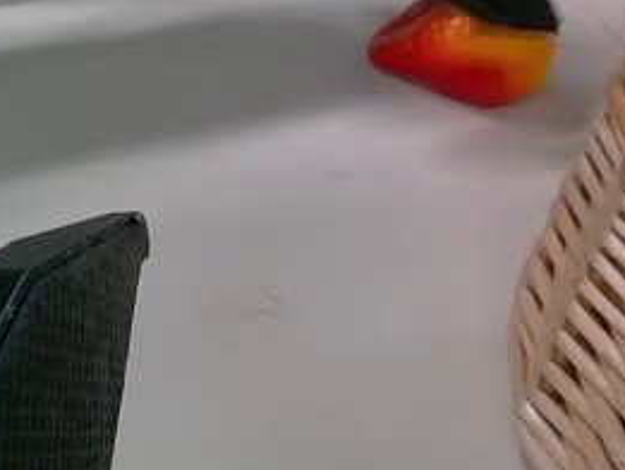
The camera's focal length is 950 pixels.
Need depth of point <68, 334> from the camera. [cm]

~8.1 centimeters.

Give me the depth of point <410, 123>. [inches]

~13.8 inches.

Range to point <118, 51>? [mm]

~348 millimeters.

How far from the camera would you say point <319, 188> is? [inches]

~12.2 inches.

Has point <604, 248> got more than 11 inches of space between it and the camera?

No.

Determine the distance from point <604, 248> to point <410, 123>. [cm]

~15.2 centimeters.

